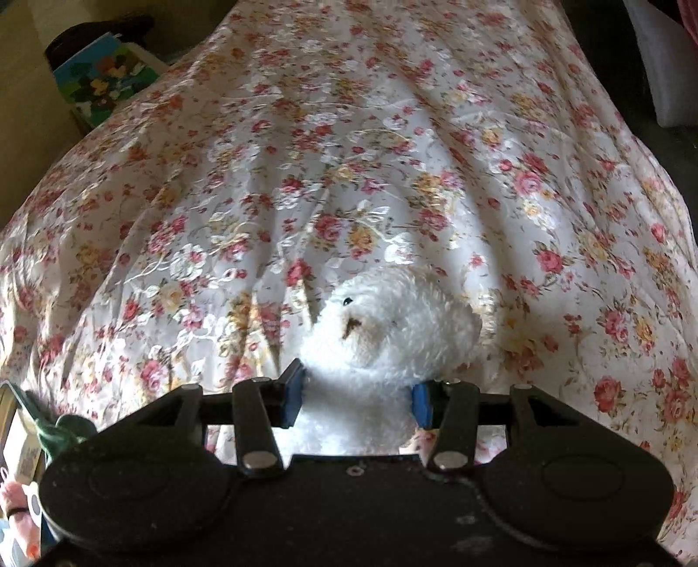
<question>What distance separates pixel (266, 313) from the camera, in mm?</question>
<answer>231 mm.</answer>
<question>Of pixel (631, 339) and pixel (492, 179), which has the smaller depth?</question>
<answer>Pixel (631, 339).</answer>
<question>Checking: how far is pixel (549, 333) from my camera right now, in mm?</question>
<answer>193 mm.</answer>
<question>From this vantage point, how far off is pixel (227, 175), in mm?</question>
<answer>333 mm.</answer>
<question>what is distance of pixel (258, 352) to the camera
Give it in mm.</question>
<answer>219 mm.</answer>
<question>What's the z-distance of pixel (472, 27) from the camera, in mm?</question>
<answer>364 mm.</answer>
